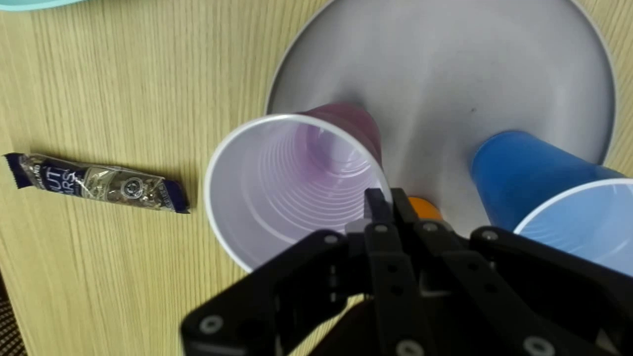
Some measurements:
Measured along its longest side, the bar is about 16.1 cm.
The bar is roughly 3.2 cm across.
Seen from the camera, the bar lies at a depth of 32.8 cm.
